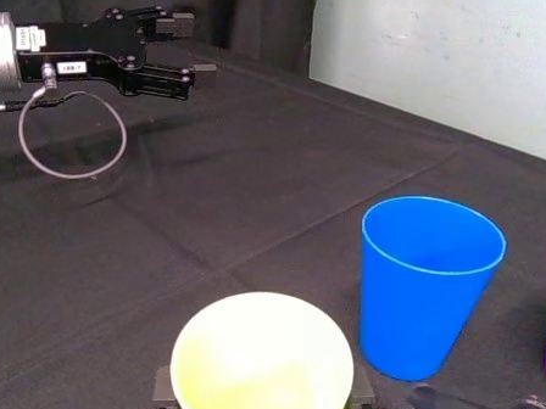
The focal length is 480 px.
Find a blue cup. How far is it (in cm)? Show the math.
Position in the image: (433, 252)
Edge pixels: (365, 357), (453, 202)
Span in the image = √((453 - 365)² + (357 - 202)²) = 178 px
Real span ≈ 9.3 cm
Distance from the camera = focal length × real span / span in the image = 480 × 9.3 / 178 = 25.1 cm
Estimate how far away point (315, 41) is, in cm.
99.5
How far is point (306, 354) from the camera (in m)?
0.175
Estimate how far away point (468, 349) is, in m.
0.269
